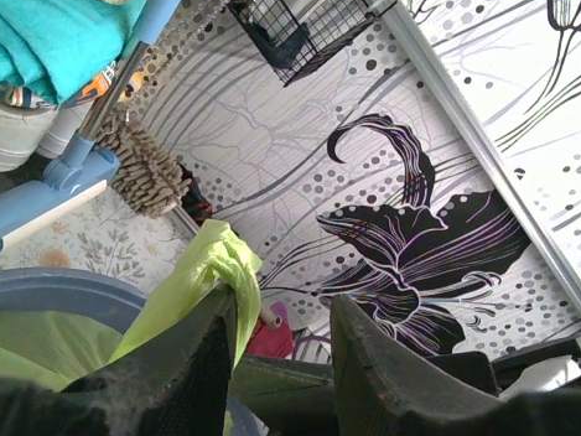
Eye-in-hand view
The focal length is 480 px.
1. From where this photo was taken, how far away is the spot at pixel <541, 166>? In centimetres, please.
71.8
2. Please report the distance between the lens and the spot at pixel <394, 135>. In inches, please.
30.2
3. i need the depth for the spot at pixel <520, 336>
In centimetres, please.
83.2
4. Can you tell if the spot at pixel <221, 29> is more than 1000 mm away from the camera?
no
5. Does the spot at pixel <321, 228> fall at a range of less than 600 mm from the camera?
no
